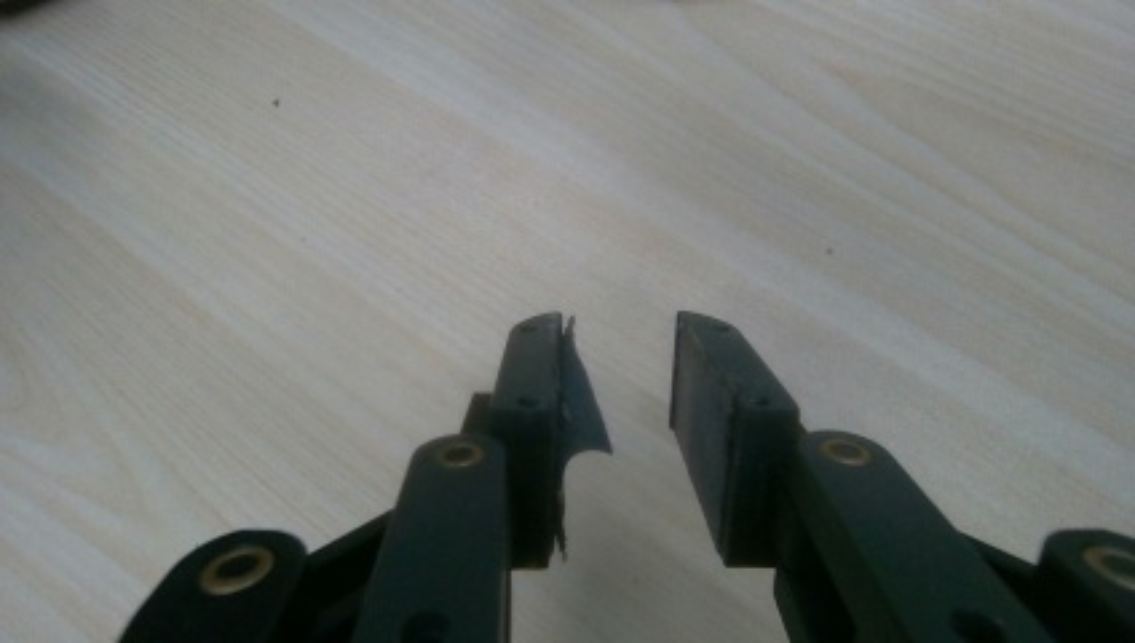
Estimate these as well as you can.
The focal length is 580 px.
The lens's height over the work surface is 14.2 centimeters.
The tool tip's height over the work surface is 3.1 centimeters.
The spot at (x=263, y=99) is 0.0 centimeters above the work surface.
